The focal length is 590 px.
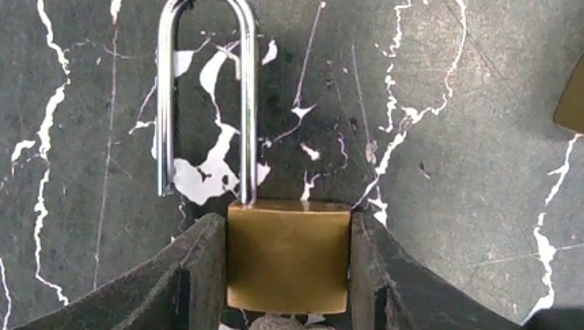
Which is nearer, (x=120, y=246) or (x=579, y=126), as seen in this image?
(x=579, y=126)

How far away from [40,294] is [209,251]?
0.066 metres

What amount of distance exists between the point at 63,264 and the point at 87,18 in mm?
65

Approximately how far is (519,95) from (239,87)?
69mm

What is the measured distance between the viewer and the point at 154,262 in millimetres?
110

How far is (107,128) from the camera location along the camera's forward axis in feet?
0.498

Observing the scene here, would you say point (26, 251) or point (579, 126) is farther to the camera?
point (26, 251)

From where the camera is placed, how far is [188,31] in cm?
14.5

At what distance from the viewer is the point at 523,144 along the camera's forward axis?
145mm

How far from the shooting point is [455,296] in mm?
91

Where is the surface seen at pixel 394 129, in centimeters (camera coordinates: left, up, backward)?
(-2.6, 0.9, -14.7)

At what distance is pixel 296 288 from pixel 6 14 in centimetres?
9.9

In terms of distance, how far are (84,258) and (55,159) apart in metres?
0.028

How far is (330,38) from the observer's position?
143 millimetres

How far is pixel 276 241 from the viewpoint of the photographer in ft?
0.465

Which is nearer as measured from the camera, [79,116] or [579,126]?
[579,126]

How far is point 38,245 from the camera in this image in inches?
6.29

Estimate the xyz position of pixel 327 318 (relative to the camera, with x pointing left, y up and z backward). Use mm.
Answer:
(-10, -40, -156)

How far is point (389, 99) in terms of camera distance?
5.72 inches

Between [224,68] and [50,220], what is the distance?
0.062m

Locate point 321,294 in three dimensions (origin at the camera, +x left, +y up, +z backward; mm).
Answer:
(-7, -31, -144)
